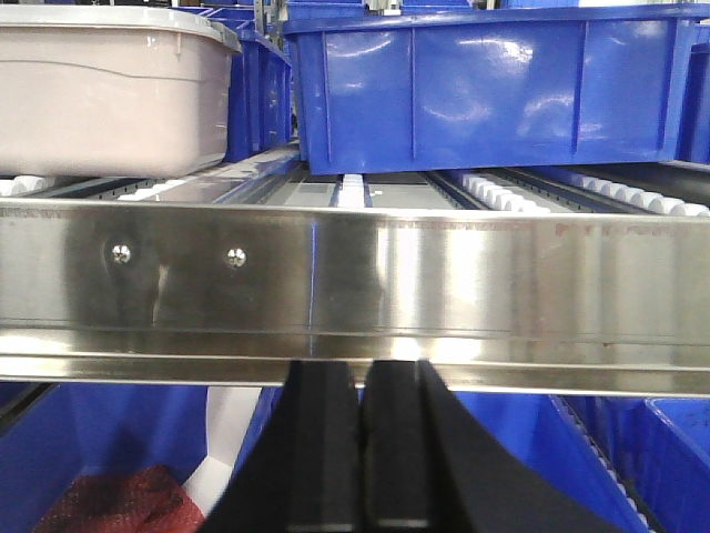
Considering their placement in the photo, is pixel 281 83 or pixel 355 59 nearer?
pixel 355 59

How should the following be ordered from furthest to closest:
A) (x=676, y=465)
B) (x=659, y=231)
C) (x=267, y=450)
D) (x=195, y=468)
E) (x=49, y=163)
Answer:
(x=195, y=468) → (x=676, y=465) → (x=49, y=163) → (x=659, y=231) → (x=267, y=450)

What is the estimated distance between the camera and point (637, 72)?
613 mm

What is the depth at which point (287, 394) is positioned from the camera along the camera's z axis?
9.9cm

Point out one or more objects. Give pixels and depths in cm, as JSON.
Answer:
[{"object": "rail", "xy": [355, 279], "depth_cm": 27.4}]

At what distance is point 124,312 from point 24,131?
33.2 centimetres

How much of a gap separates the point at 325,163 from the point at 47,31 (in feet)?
1.001

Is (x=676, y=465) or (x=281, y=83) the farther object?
(x=281, y=83)

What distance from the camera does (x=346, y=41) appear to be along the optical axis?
1.966ft

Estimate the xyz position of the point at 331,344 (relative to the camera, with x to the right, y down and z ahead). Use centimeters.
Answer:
(-1.2, 4.9, 28.1)

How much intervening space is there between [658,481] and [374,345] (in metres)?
0.672

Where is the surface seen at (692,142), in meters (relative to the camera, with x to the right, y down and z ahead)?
(0.496, -0.154, 0.823)

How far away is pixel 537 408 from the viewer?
2.910ft

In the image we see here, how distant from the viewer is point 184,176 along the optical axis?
563 mm

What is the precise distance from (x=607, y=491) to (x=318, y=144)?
587 mm

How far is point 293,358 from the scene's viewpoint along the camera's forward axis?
28.3 centimetres

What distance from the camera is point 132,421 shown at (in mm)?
976

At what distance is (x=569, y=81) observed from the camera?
24.22 inches
